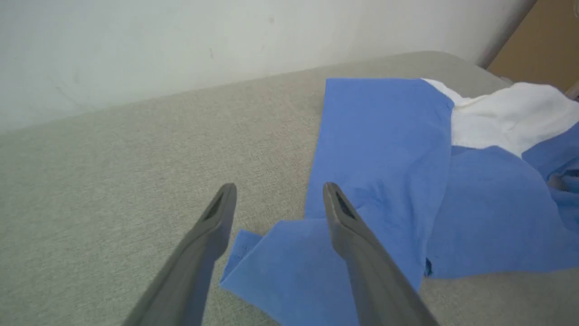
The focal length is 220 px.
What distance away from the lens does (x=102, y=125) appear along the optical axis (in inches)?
10.52

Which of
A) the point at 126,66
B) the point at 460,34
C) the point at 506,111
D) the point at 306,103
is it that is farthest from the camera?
the point at 460,34

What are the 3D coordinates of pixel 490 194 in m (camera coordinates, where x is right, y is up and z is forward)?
(0.168, -0.017, 0.178)

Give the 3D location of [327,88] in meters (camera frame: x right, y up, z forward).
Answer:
(0.049, 0.107, 0.280)

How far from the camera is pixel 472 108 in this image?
23.3cm

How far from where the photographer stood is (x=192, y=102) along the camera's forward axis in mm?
305

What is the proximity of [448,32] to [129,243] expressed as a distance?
91.5 centimetres

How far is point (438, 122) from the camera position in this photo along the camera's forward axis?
0.749 ft

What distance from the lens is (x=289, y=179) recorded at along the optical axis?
8.70 inches

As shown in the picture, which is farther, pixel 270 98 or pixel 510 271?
pixel 270 98

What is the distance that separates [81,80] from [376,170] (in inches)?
19.64

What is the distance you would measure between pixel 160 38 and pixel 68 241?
14.03 inches

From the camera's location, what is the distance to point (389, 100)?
25.4cm

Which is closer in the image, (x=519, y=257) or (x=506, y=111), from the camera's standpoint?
(x=519, y=257)

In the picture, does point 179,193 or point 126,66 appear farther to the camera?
point 126,66

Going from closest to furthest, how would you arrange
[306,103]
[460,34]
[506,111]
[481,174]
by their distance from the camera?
[481,174] < [506,111] < [306,103] < [460,34]

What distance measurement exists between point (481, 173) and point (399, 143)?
0.242ft

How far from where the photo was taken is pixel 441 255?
0.17m

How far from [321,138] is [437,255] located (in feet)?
0.51

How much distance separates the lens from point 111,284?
0.15 meters

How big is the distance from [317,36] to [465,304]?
20.76 inches

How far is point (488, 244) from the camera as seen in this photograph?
6.80 inches

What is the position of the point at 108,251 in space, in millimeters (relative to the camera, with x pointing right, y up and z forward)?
(-140, -61, 167)
